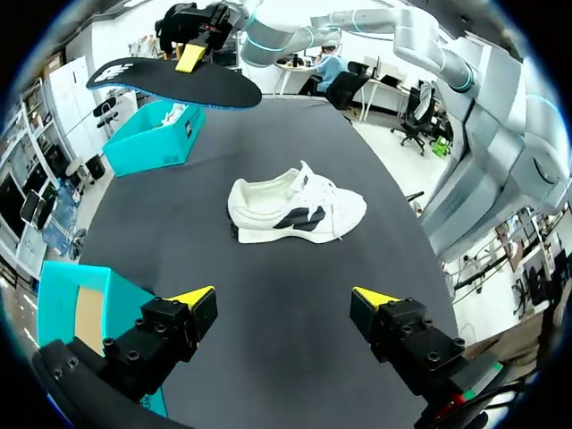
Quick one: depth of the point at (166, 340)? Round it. 2 inches
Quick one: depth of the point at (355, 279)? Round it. 13 inches
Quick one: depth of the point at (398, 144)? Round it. 91 inches
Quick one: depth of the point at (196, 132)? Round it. 24 inches
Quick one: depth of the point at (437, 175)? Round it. 79 inches
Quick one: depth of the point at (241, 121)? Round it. 27 inches
